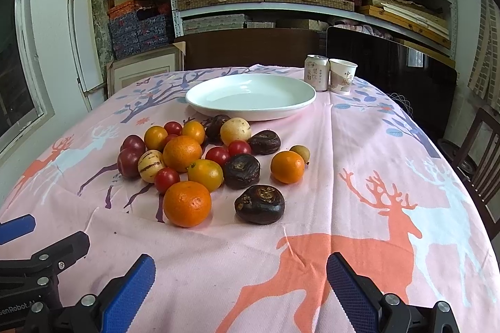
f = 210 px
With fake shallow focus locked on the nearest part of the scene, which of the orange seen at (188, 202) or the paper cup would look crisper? the orange
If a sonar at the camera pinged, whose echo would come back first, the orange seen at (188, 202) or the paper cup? the orange
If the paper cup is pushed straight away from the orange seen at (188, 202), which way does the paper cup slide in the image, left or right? right
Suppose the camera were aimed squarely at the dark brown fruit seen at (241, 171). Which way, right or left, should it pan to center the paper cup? right
